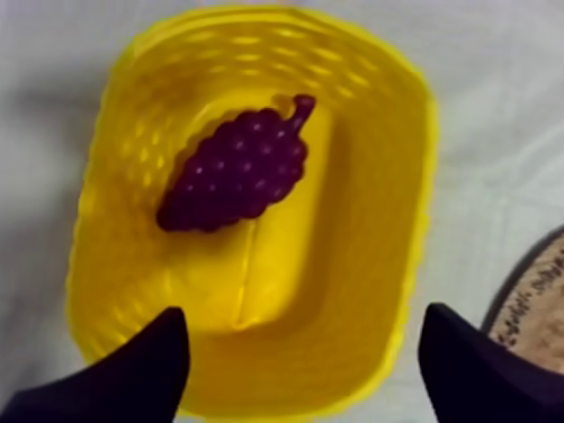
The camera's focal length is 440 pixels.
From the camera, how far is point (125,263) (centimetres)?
Approximately 27.1 cm.

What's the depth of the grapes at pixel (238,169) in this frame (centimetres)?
The camera is 27.9 cm from the grapes at pixel (238,169).

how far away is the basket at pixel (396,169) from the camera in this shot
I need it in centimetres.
Maybe 26.1 cm.

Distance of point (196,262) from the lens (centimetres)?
I'd say 33.1 cm.

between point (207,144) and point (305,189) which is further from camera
I think point (305,189).

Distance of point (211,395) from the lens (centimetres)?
That's 24.0 cm.

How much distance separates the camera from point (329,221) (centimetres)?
About 33.3 cm.

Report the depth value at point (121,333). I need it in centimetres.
Point (121,333) sits about 25.0 cm away.

